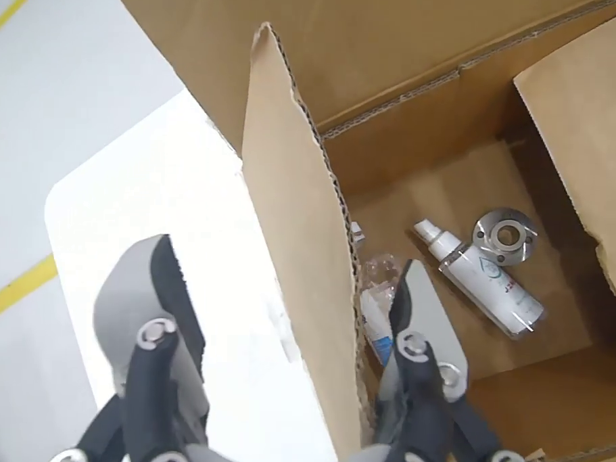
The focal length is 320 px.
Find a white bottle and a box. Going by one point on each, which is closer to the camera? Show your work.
White bottle: pixel (481, 280), depth ~ 28.6 cm
Box: pixel (544, 59), depth ~ 19.8 cm
Comparison: 19.8 < 28.6
Answer: box
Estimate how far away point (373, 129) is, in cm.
22.5
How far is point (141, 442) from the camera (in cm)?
6.4
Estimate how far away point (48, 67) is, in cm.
141.2
